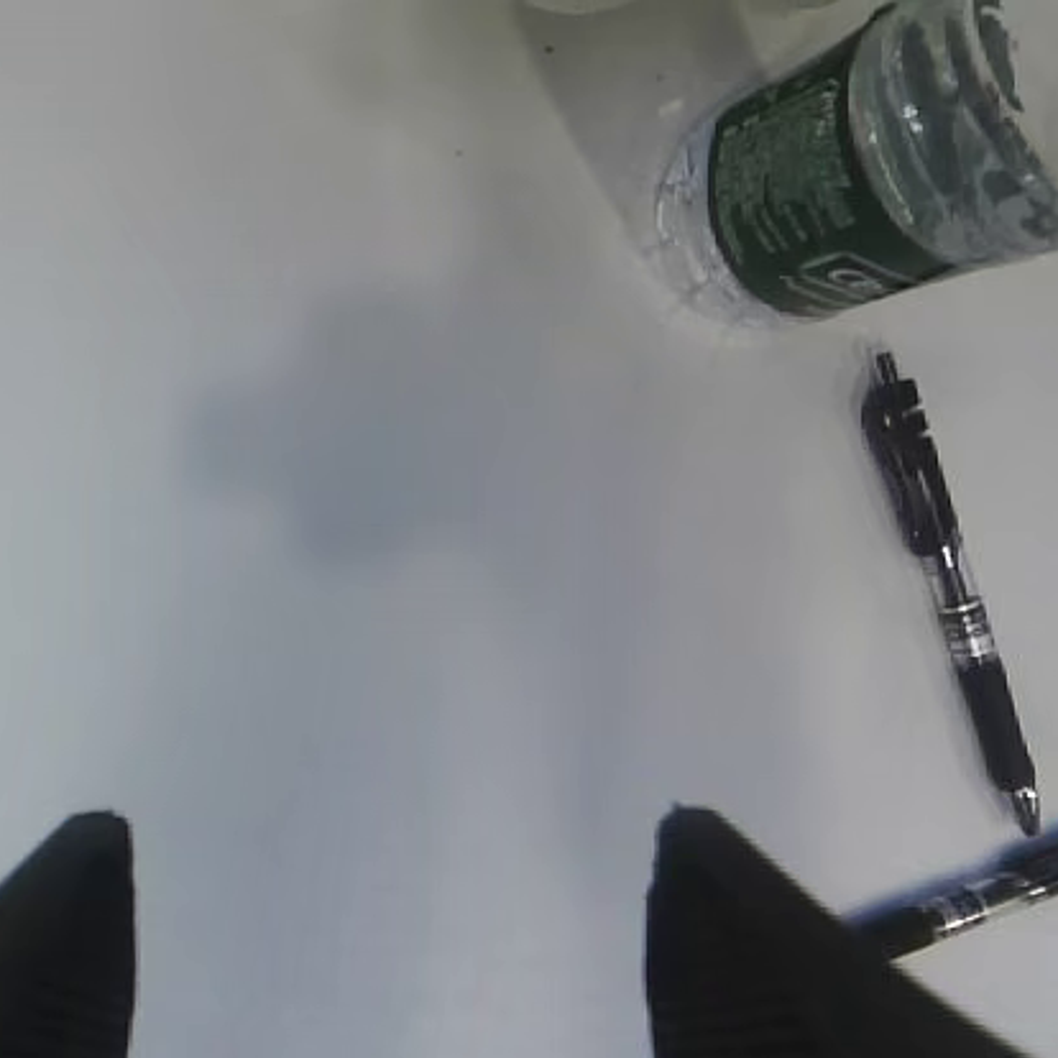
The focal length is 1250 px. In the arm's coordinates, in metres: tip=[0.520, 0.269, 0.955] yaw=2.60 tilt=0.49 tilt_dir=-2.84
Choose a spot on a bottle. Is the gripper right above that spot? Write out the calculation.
Bottle: at (905, 131)
Going straight down, the gripper lands at: (121, 705)
Gap right in the image ≈ 0.142 m
Gap up in the image ≈ 0.121 m
Image right, in the arm's axes = (cos(yaw), sin(yaw)) = (cos(2.60), sin(2.60)) = (-0.857, 0.516)
Image up, in the arm's axes = (-sin(yaw), cos(yaw)) = (-0.516, -0.857)
Move = gap right × image right + gap up × image up = 0.142 × (-0.857, 0.516) + 0.121 × (-0.516, -0.857) = (-0.184, -0.030) m
Goal = tip + move = (0.520, 0.269) + (-0.184, -0.030) = (0.336, 0.239) m
Length of the move = √((-0.184)² + (-0.030)²) = 0.186 m
Lined up (within 0.02 m)? 0.186 ≥ 0.02, so no
